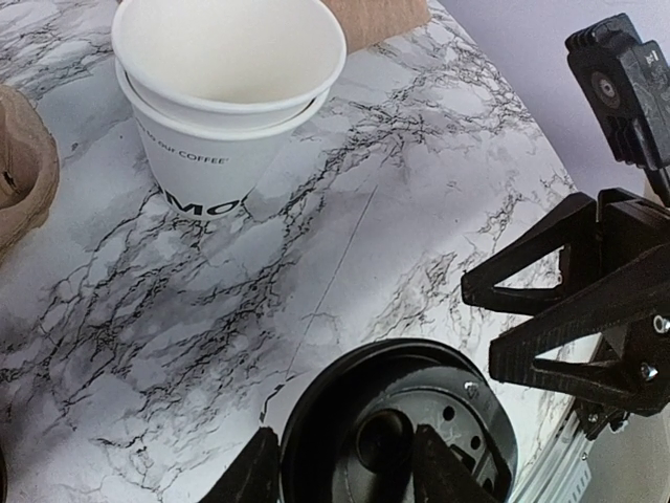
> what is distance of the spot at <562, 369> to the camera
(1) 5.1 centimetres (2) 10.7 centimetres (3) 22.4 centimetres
(2) 10.7 centimetres
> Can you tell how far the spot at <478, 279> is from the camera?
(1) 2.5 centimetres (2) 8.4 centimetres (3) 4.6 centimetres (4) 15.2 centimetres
(4) 15.2 centimetres
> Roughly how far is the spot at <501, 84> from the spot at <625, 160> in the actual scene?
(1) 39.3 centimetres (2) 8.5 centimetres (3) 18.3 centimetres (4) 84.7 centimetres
(1) 39.3 centimetres
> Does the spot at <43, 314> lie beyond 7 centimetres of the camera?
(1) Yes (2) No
(1) Yes
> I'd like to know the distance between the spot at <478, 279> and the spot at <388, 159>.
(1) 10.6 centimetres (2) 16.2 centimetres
(2) 16.2 centimetres
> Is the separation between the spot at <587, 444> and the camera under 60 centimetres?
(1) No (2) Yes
(2) Yes
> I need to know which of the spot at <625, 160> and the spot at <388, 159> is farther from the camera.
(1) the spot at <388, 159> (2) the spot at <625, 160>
(1) the spot at <388, 159>
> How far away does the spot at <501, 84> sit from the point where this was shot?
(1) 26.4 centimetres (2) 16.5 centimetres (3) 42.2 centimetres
(3) 42.2 centimetres
